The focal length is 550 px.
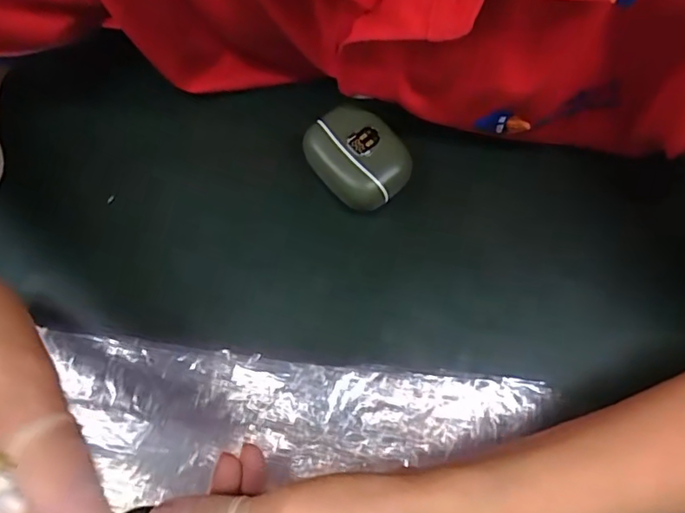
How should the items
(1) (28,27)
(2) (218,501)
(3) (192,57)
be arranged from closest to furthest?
(2) (218,501)
(1) (28,27)
(3) (192,57)

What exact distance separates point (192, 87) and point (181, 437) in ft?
0.639

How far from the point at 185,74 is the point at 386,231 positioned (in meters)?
0.144

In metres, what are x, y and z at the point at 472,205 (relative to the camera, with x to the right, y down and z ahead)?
(0.074, -0.029, 0.312)

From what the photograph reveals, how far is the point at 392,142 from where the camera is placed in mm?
298

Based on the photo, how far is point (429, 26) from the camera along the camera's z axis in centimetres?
22.2

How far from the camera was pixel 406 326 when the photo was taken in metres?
0.296

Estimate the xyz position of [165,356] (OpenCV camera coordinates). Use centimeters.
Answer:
(-9.5, 5.4, 29.4)

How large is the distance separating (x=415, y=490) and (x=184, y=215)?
221mm

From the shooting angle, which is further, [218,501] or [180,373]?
[180,373]

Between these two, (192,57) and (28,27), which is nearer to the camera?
(28,27)

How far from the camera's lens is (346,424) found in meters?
0.275

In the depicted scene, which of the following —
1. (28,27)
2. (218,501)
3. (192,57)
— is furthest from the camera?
(192,57)

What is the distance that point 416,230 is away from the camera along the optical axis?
12.31 inches

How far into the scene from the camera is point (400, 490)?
0.586 feet

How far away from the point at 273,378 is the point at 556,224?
173 mm

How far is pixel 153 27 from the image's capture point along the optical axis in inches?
10.83

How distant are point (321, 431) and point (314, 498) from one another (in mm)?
100

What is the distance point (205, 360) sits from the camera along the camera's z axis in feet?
0.960

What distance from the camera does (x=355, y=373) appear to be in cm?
28.5

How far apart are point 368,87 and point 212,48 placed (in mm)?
88

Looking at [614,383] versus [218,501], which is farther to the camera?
[614,383]

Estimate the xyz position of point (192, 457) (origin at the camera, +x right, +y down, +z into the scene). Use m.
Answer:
(-0.074, 0.099, 0.271)
